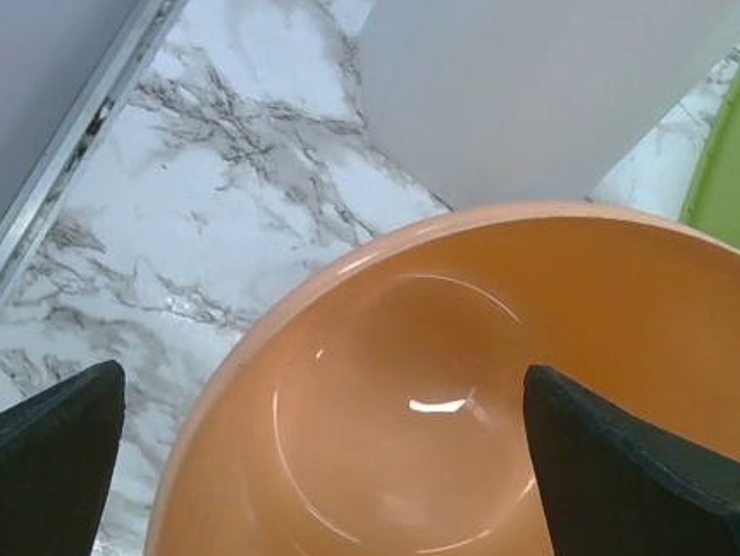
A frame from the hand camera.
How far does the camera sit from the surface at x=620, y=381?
It's roughly 0.250 m from the lens.
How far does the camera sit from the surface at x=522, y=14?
It's roughly 0.324 m from the lens.
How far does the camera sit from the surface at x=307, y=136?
It's roughly 0.496 m from the lens.
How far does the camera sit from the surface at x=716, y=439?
It's roughly 0.236 m from the lens.
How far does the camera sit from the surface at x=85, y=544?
It's roughly 0.125 m from the lens.
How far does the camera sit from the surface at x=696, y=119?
It's roughly 0.551 m from the lens.
